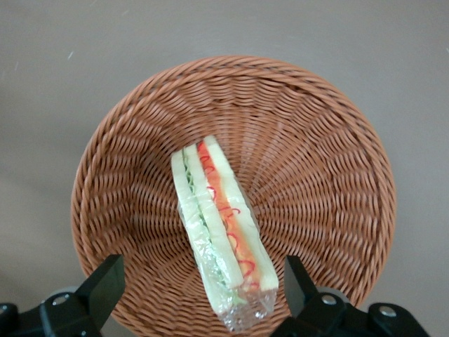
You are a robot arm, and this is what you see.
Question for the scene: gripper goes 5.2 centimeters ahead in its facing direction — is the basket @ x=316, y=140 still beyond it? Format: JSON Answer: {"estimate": true}
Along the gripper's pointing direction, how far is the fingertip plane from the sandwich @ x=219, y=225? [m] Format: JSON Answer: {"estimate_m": 0.040}
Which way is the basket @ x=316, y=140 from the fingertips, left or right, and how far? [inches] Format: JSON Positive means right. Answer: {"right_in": 4.0}
